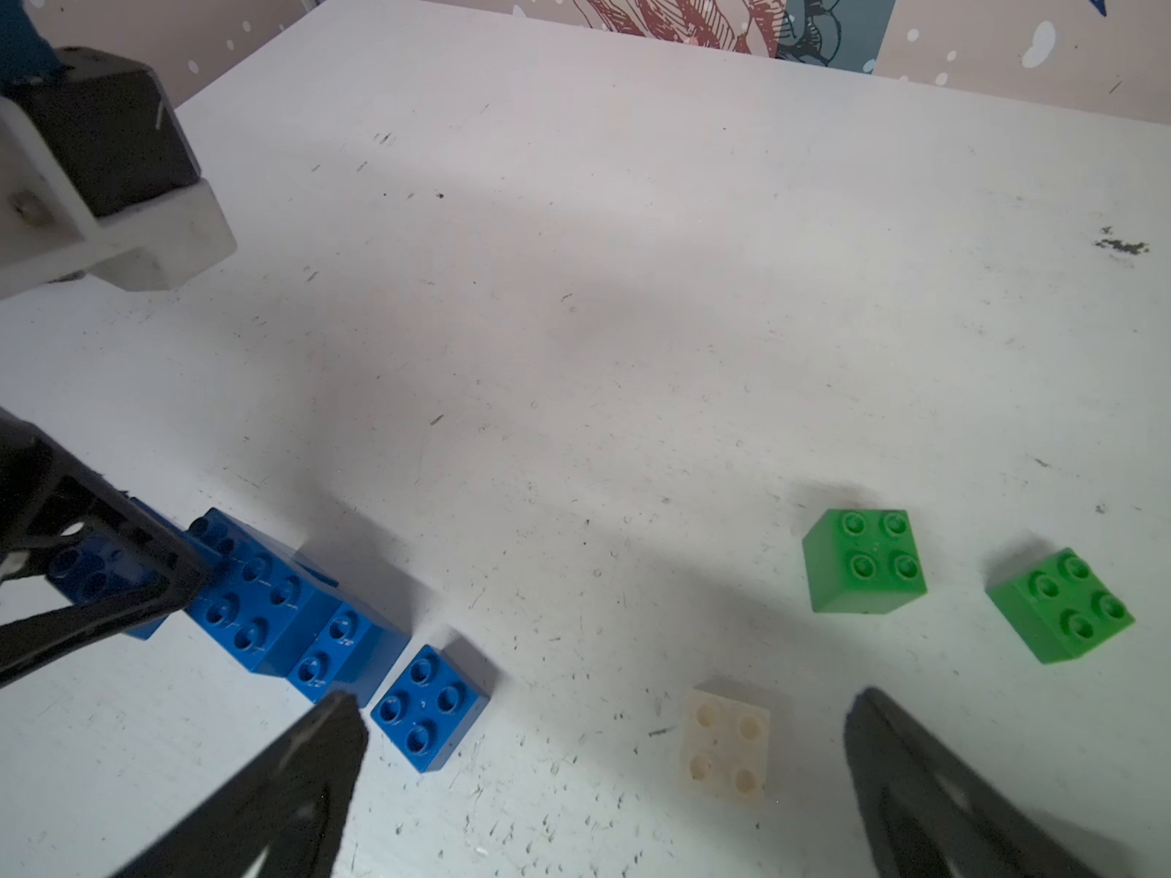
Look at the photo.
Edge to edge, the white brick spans 0.03 m.
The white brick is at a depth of 0.18 m.
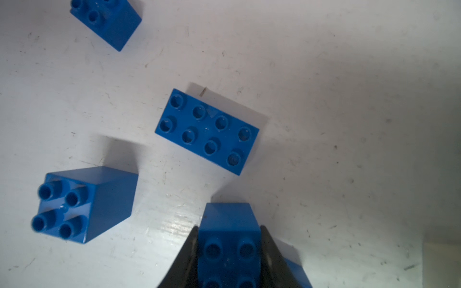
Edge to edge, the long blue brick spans 0.03 m.
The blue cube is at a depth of 0.09 m.
